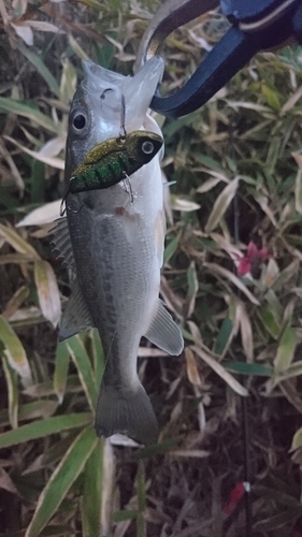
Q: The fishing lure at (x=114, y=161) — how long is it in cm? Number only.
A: 6.5
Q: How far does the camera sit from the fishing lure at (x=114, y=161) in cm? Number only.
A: 46.4
